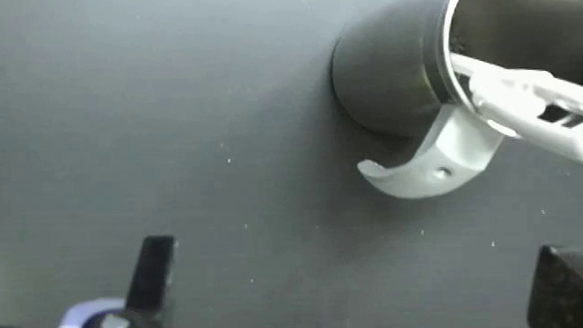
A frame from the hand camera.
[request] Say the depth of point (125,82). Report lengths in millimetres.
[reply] around 492 millimetres
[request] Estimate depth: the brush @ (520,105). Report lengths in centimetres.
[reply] around 25.5 centimetres
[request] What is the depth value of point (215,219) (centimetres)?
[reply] around 50.8 centimetres
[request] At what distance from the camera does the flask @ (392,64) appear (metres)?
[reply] around 0.360 metres
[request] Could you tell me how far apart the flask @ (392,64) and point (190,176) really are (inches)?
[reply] around 8.0 inches
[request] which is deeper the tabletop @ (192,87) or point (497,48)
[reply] the tabletop @ (192,87)
